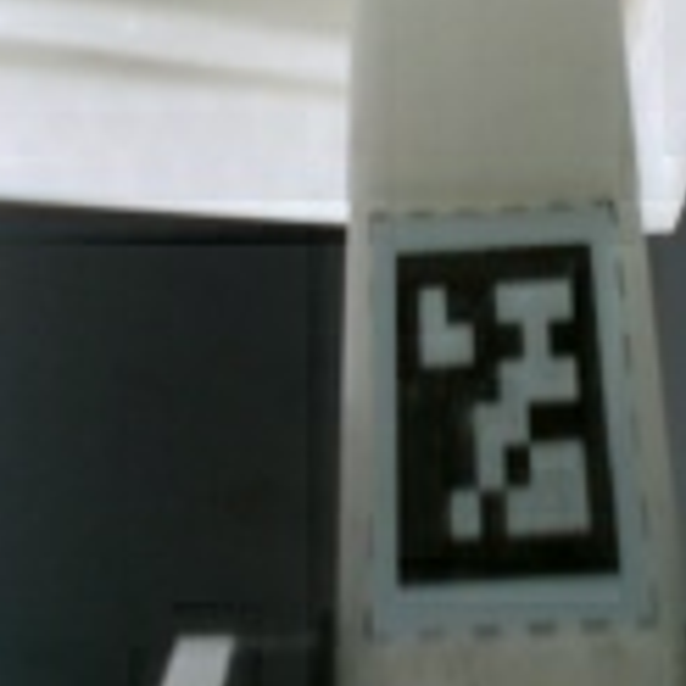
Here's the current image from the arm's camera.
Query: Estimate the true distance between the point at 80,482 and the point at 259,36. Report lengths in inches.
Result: 5.8 inches
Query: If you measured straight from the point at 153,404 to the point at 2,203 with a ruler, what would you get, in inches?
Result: 2.2 inches
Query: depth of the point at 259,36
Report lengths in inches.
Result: 6.1 inches
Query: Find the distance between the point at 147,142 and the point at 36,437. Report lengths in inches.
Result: 4.6 inches
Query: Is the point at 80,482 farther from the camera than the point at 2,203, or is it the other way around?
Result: the point at 80,482
